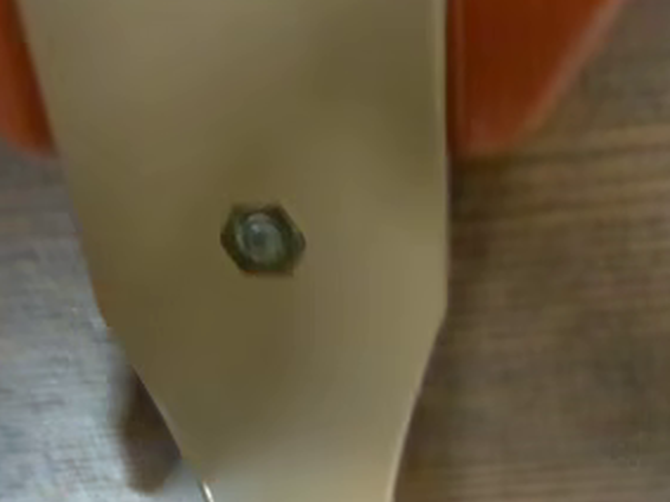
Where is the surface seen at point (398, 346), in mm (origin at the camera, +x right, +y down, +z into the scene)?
(6, 9, 74)

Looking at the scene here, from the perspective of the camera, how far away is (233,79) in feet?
0.216

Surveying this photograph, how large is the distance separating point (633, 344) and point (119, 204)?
60mm

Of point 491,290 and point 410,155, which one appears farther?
point 491,290

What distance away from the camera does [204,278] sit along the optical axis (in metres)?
0.074

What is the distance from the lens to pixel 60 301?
3.84 inches

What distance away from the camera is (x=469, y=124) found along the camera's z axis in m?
0.068

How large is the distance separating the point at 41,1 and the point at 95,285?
25 mm

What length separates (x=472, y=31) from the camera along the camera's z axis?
6.5 cm

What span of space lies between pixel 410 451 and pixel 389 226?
43mm

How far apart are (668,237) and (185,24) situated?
0.055 metres

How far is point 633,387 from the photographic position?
92 mm

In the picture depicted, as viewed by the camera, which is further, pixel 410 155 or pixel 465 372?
pixel 465 372

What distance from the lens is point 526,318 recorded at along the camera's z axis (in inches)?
3.55

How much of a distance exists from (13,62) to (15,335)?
0.040m

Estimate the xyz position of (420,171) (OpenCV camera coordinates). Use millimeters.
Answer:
(7, -7, 66)

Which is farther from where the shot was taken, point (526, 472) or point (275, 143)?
point (526, 472)

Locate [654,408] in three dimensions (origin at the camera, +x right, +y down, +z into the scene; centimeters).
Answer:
(4.1, 2.0, 9.3)

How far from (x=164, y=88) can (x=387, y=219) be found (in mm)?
21

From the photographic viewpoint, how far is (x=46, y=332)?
0.100 metres

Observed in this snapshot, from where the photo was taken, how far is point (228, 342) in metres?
0.076
